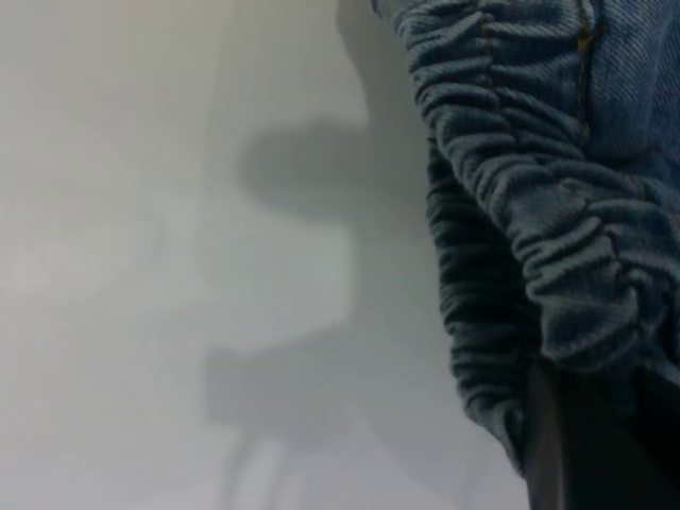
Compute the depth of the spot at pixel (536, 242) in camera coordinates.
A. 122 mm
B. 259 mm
A
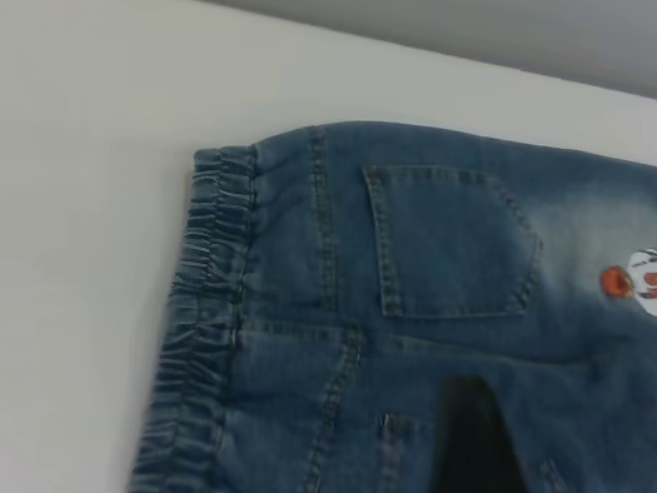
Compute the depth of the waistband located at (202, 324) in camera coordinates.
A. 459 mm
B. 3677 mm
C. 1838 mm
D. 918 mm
A
